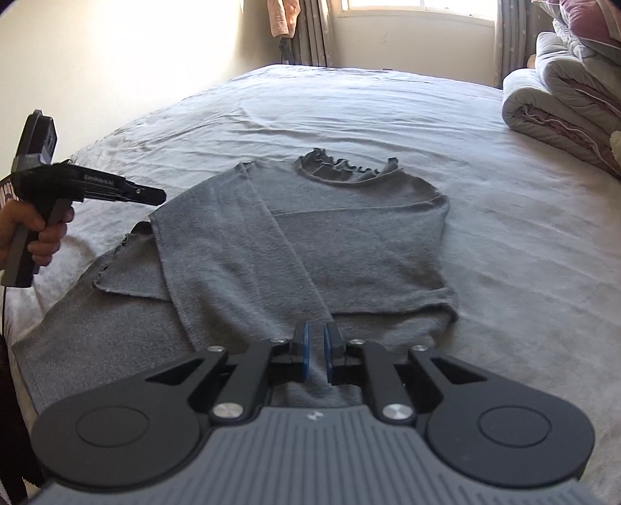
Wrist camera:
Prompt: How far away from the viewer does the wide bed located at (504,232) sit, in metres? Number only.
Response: 0.266

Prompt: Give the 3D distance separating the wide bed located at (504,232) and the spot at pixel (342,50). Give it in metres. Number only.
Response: 2.653

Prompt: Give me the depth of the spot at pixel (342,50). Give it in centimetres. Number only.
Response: 214.4

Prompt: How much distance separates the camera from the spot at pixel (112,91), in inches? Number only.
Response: 48.9

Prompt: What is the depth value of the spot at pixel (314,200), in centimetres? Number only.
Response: 33.1

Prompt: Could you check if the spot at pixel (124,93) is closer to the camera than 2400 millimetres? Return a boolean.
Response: true

